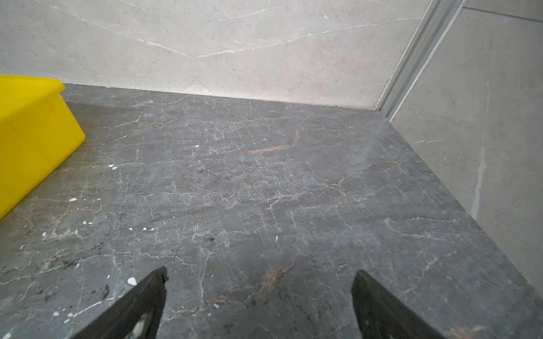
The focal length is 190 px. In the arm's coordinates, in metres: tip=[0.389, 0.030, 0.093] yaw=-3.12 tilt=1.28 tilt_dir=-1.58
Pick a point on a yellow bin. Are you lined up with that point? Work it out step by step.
Yellow bin: pixel (42, 134)
Spot straight below the gripper: (250, 317)
Error right in the picture ~ -0.245 m
Error up in the picture ~ 0.150 m
Picture right, in the arm's axes = (cos(yaw), sin(yaw)) = (cos(-3.12), sin(-3.12)) = (-1.000, -0.022)
Picture up, in the arm's axes = (-sin(yaw), cos(yaw)) = (0.022, -1.000)
Move = error right * picture right + error up * picture up = -0.245 * (-1.000, -0.022) + 0.150 * (0.022, -1.000) = (0.248, -0.145) m
Goal = tip + move = (0.389, 0.030) + (0.248, -0.145) = (0.637, -0.115) m
Distance to move = sqrt(0.248**2 + (-0.145)**2) = 0.287 m
Lined up (within 0.02 m)? 0.287 >= 0.02, so no
